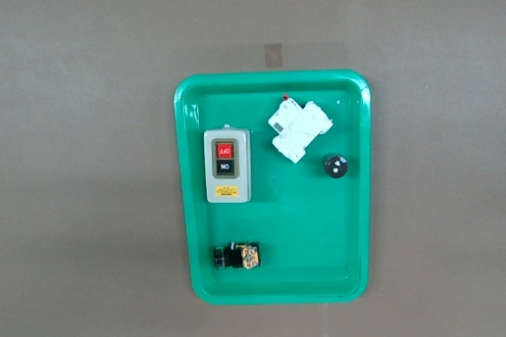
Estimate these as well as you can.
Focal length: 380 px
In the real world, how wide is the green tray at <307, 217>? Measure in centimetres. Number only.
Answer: 26.2
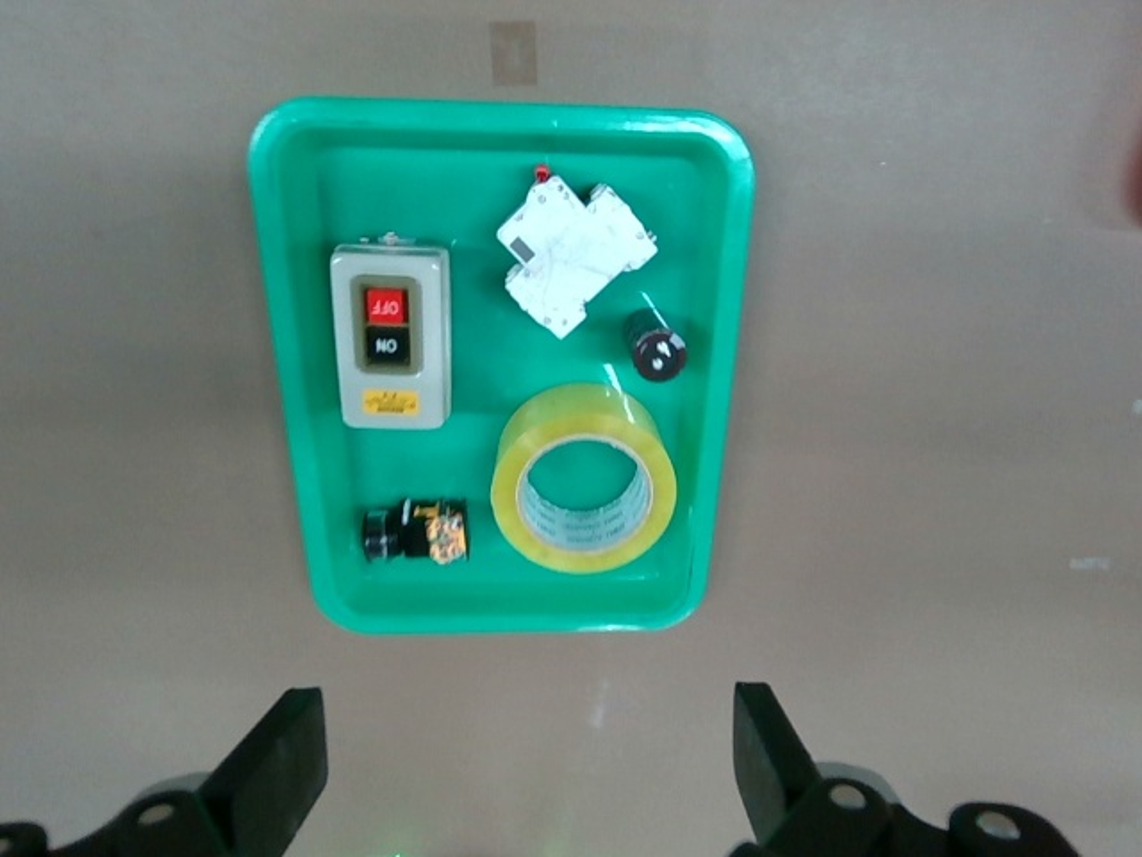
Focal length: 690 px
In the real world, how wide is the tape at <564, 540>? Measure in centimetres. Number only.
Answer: 10.8
